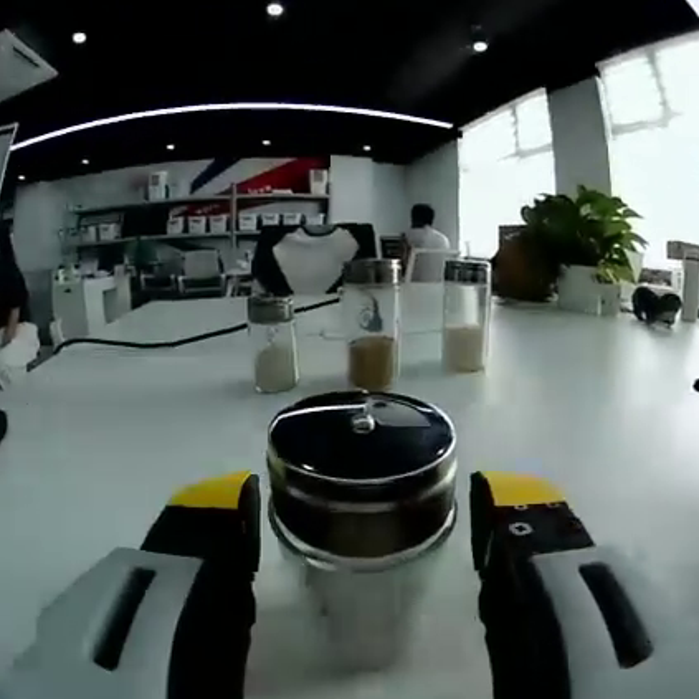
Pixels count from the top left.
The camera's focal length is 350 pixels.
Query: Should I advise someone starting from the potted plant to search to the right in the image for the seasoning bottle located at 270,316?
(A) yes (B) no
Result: B
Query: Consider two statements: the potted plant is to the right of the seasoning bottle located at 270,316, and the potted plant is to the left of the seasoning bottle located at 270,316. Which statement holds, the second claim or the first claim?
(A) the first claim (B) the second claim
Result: A
